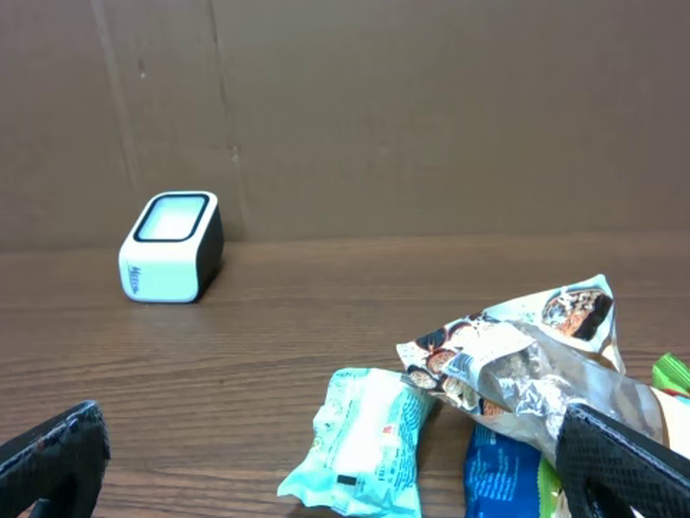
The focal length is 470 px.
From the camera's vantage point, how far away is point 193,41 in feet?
1.773

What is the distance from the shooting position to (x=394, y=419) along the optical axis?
0.283m

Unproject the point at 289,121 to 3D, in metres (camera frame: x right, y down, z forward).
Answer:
(-0.069, -0.170, 0.576)

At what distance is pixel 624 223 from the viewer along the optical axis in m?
0.613

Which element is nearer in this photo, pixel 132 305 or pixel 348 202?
pixel 132 305

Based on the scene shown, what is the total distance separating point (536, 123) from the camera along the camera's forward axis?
56.5 centimetres

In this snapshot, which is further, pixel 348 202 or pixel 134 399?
pixel 348 202

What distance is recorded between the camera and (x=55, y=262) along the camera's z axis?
617 mm

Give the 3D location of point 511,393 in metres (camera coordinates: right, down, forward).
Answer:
(0.085, 0.069, 0.243)

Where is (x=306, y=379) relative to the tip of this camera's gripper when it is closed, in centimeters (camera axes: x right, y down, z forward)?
(-2.8, 6.3, 28.4)

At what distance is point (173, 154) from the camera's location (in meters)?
0.600

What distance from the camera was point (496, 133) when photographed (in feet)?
1.876

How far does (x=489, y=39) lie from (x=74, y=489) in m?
0.572

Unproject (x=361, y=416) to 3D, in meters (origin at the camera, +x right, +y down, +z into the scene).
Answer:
(0.010, 0.098, 0.290)

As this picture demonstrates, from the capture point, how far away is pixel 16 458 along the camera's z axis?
68 millimetres

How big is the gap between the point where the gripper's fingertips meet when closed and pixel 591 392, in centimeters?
19.0

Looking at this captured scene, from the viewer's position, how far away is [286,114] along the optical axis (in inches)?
22.54

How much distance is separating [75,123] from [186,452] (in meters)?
0.476

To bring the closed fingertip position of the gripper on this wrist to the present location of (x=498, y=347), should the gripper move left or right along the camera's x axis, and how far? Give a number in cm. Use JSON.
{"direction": "right", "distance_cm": 9.0}

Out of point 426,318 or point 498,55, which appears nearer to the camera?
point 426,318

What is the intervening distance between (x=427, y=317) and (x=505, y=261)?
15.5cm

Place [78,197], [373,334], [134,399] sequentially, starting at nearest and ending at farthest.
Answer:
1. [134,399]
2. [373,334]
3. [78,197]

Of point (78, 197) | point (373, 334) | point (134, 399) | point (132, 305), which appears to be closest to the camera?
point (134, 399)

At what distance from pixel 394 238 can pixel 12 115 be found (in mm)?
526

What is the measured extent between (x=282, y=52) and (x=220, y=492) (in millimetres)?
465

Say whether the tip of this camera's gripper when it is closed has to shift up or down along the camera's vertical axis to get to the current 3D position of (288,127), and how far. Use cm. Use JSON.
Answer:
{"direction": "up", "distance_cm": 19.9}
